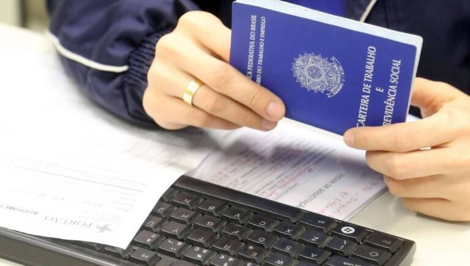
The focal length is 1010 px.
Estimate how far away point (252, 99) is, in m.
0.745
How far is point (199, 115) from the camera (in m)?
0.793
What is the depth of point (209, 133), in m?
0.842
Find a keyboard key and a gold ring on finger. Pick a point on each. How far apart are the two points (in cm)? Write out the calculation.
Keyboard key: at (384, 241), depth ≈ 66.7 cm
Gold ring on finger: at (191, 90), depth ≈ 78.1 cm
Difference in the image plane ≈ 16.8 cm
Depth difference = 78.1 - 66.7 = 11.4 cm
Distance = √(difference in the image plane² + depth difference²) = √(16.8² + 11.4²) = 20.3 cm
